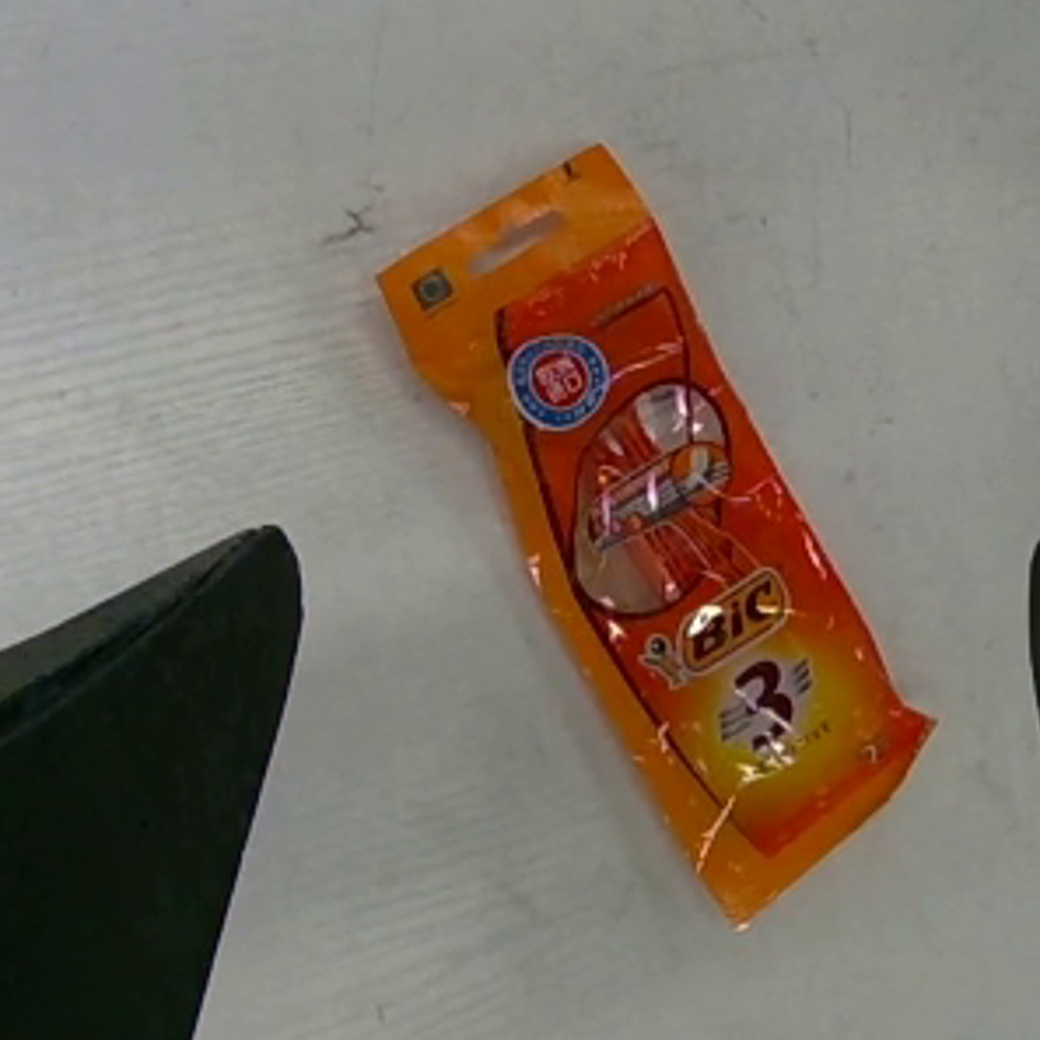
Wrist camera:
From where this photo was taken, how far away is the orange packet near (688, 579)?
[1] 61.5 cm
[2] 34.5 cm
2
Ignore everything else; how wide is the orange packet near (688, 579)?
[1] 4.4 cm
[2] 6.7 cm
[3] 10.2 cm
2
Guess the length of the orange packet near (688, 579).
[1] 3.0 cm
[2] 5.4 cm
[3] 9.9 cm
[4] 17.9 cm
4
